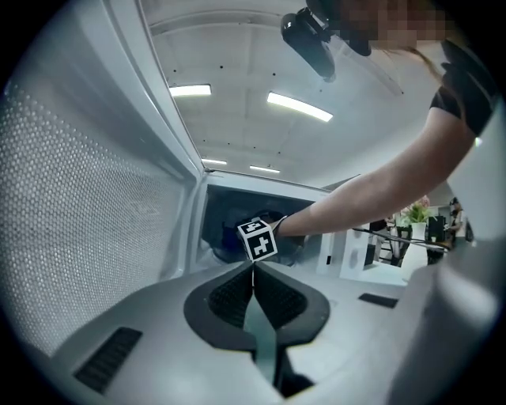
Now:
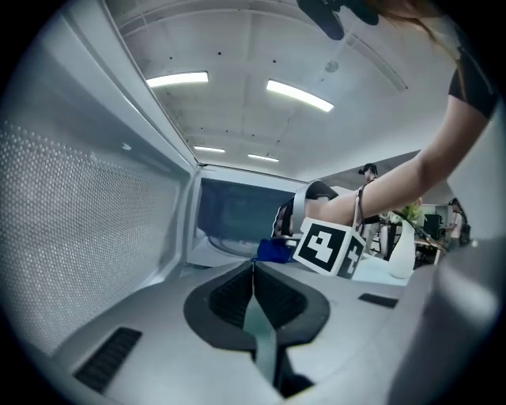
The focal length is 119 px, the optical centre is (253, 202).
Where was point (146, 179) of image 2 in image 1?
[147, 178]
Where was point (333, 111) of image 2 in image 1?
[332, 122]
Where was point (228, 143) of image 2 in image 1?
[230, 155]
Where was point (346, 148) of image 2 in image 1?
[347, 156]
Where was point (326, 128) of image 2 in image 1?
[325, 138]
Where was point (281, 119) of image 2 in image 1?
[281, 131]
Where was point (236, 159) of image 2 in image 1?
[238, 170]
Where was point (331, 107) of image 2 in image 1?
[330, 117]
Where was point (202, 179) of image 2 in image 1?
[208, 185]
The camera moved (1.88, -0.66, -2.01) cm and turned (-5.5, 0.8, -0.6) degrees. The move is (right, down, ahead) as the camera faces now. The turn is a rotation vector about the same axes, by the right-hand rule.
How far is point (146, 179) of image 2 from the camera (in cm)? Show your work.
Match in image 1: (147, 178)
Lens distortion: too large to triangulate
Depth ≈ 10.7 cm
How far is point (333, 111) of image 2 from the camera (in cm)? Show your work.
Match in image 1: (332, 122)
Lens distortion: too large to triangulate
Depth ≈ 249.6 cm
